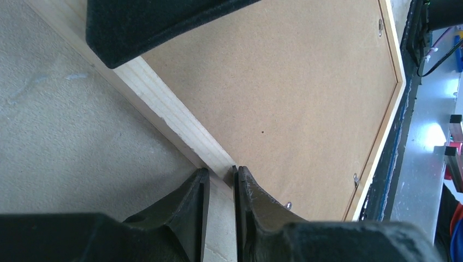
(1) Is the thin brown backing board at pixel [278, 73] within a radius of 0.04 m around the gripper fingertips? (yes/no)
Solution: No
